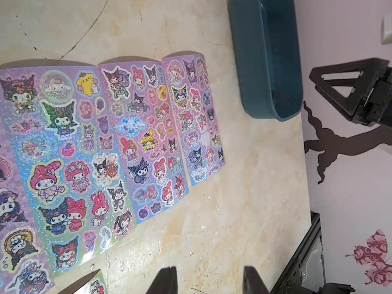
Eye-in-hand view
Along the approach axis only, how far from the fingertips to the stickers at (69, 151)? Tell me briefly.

Roughly 12.6 centimetres.

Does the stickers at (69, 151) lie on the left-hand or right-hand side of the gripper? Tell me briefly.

Easy: left.

